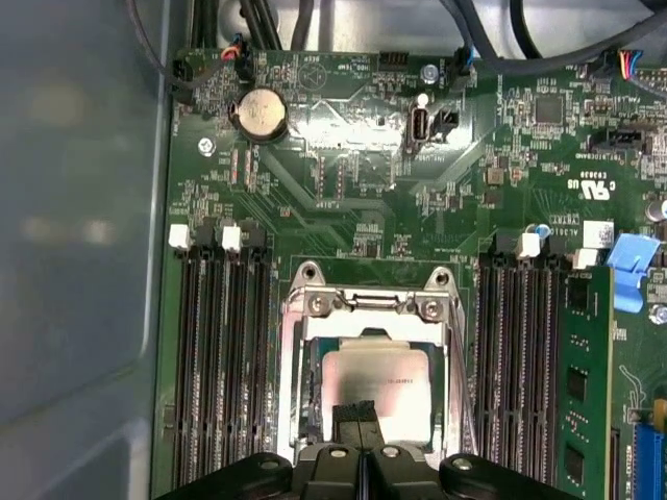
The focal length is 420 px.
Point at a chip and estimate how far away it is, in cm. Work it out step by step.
Location: (547, 104)
Edge pixels: (549, 96), (549, 123)
Size in the image = 123 − 96 = 27 px
Physical size ≈ 1.2 cm
Distance from the camera = focal length × physical size ÷ size in the image = 420 × 1.2 ÷ 27 = 18.7 cm
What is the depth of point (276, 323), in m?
0.172
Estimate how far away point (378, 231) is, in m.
0.175
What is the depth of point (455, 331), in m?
0.170
